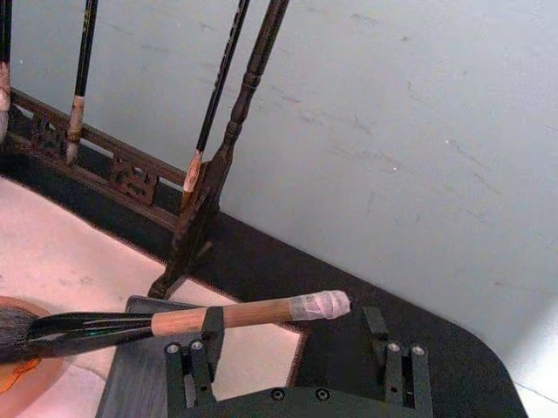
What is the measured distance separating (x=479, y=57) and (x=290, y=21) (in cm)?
20.3

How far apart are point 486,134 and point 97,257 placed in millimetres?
419

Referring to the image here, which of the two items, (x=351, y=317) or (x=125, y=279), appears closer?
(x=125, y=279)

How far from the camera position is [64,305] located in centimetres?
26.9

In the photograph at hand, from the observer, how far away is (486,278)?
1.390ft

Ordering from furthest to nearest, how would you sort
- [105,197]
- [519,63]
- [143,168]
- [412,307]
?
1. [412,307]
2. [105,197]
3. [519,63]
4. [143,168]

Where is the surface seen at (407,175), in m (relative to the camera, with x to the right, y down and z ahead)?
(0.155, -0.040, 0.408)

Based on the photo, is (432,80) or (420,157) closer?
(432,80)

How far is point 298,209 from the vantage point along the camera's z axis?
0.461 meters

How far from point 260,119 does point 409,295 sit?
0.305 metres

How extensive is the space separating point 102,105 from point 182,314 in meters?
0.413

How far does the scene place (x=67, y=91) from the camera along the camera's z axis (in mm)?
496

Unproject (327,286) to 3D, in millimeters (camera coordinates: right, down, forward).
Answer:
(61, 95, 419)

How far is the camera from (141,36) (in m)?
0.437

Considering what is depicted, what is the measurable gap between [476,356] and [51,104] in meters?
0.671

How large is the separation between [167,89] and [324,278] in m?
0.320

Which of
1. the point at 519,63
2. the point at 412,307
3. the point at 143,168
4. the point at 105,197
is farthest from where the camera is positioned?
the point at 412,307

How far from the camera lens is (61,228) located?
0.337 meters

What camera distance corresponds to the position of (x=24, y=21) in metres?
0.476

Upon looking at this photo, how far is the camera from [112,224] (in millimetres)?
368

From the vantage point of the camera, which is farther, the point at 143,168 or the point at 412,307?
the point at 412,307

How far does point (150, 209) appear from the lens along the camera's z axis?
31.9 cm

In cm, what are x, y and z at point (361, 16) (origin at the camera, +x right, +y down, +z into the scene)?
(9.0, -20.5, 36.3)
